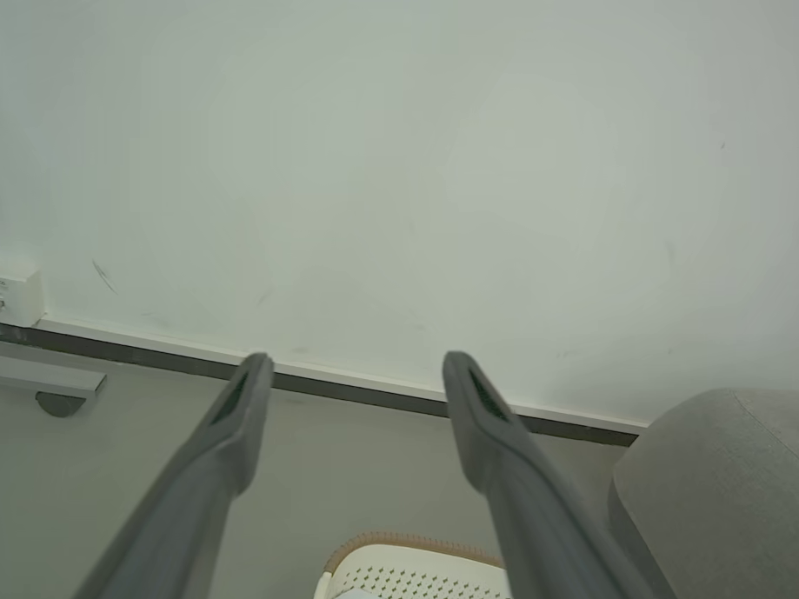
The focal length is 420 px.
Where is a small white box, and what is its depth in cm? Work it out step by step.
Location: (9, 295)
Opposite edges: (8, 261), (14, 325)
Apparent size = √((14 − 8)² + (325 − 261)²) = 64 px
Actual size ≈ 10.5 cm
Depth = focal length × actual size ÷ apparent size = 420 × 10.5 ÷ 64 = 68.9 cm
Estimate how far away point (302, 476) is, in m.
0.680
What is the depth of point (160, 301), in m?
0.722
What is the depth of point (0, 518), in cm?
51.4
